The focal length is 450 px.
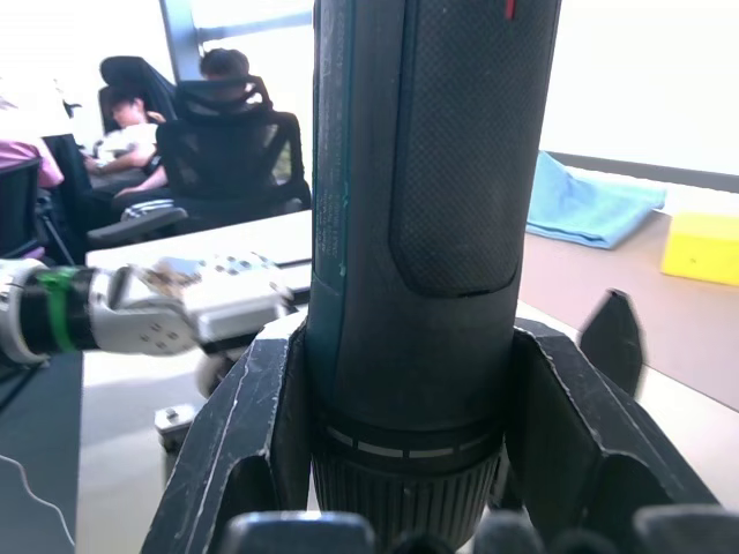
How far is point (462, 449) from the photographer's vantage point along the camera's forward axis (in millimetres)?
77

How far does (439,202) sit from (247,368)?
3.9 cm

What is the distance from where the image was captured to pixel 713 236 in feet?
1.517

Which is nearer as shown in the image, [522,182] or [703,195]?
[522,182]

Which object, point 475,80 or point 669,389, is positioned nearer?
point 475,80

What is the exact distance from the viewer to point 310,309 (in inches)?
3.10

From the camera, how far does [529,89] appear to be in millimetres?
62

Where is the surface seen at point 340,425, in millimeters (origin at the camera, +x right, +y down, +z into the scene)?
(-5, 25, 77)

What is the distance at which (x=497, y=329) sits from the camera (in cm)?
7.2

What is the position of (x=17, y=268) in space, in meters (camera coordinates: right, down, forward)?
(-0.237, -0.007, 0.299)

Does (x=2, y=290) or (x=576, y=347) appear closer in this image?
(x=576, y=347)

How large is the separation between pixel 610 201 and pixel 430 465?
68.6cm

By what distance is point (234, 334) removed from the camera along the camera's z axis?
0.853 ft

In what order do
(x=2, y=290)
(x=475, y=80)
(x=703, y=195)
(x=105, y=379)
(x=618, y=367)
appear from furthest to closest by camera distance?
(x=703, y=195) → (x=105, y=379) → (x=2, y=290) → (x=618, y=367) → (x=475, y=80)

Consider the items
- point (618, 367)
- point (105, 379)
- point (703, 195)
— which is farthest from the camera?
point (703, 195)

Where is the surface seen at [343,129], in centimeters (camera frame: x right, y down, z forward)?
(-0.4, -2.1, 6.4)

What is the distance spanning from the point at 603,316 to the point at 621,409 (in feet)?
0.478

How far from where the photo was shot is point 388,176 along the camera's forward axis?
0.062 m

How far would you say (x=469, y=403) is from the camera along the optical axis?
0.074 meters

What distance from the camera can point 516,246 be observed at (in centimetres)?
7.0

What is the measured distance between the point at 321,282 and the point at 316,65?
0.110 ft

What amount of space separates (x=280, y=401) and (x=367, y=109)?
0.042m

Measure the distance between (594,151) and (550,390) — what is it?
924 millimetres
